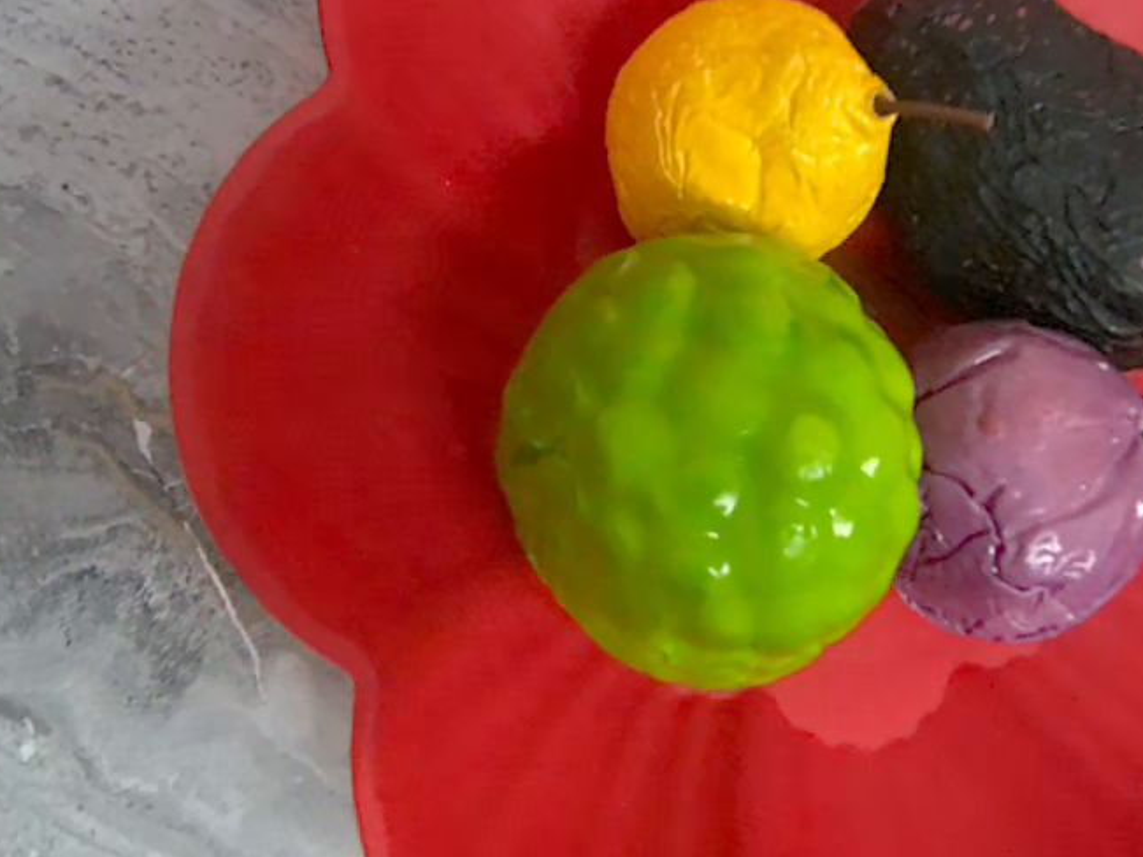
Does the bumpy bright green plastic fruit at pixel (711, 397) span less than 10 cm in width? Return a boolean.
true
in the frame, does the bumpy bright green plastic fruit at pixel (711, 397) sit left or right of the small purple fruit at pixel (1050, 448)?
left
